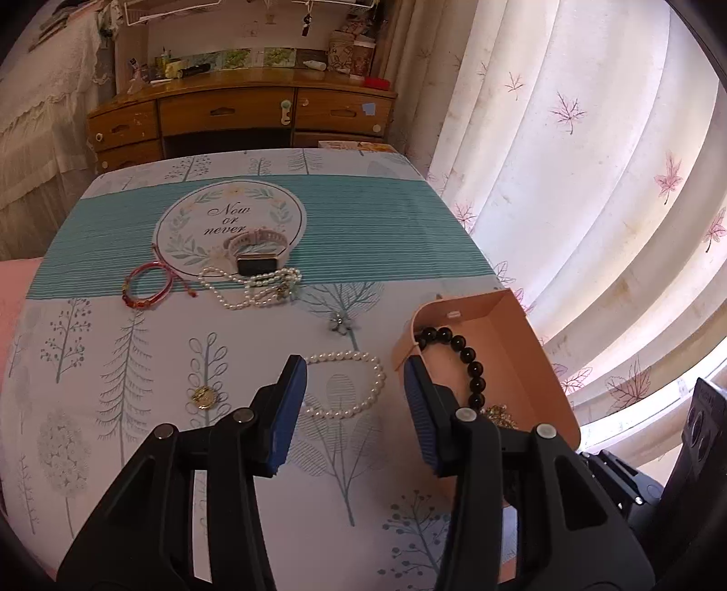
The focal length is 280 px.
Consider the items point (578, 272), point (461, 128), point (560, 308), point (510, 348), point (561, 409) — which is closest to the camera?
point (561, 409)

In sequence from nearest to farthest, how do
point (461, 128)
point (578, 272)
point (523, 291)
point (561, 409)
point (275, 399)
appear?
point (275, 399) → point (561, 409) → point (578, 272) → point (523, 291) → point (461, 128)

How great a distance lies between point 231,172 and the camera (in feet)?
1.308

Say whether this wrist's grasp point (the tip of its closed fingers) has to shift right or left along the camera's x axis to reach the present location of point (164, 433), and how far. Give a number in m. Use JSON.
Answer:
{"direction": "left", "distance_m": 0.059}

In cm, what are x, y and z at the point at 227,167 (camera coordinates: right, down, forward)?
(-22.1, -20.3, 41.1)

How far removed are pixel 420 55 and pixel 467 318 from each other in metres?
0.931

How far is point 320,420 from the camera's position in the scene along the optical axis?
7.68 inches

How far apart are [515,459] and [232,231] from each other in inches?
13.34

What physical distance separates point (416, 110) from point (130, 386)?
3.308 ft

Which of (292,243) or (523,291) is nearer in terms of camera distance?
(292,243)

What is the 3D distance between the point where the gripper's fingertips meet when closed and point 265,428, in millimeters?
64

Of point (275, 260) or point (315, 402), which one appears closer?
point (315, 402)

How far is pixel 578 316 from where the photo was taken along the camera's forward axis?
0.973ft

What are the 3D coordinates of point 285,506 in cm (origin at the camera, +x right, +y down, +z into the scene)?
(-5.0, 15.5, 14.6)

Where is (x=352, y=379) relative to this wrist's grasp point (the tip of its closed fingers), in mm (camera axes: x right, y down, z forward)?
(-3, 43, 92)

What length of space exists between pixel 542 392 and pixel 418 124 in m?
0.871

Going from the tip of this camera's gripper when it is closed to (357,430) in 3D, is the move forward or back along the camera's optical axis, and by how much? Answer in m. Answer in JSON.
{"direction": "forward", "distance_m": 0.065}

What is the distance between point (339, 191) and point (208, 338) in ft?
0.930

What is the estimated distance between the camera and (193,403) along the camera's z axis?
0.180 meters

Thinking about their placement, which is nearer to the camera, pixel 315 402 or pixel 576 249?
pixel 315 402

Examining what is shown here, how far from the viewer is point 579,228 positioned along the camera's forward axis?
0.333 metres

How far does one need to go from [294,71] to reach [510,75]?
37.52 inches

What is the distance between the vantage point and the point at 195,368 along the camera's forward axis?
0.653ft

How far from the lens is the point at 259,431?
0.072 meters

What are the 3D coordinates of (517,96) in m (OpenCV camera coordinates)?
(0.334, -0.394, 0.411)

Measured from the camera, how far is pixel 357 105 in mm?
820

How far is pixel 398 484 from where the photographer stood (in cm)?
17.0
